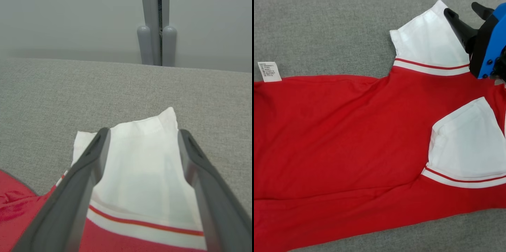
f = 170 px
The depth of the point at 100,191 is 17 centimetres.
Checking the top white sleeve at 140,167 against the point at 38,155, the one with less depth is the top white sleeve at 140,167.
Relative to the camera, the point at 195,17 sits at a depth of 39 centimetres.
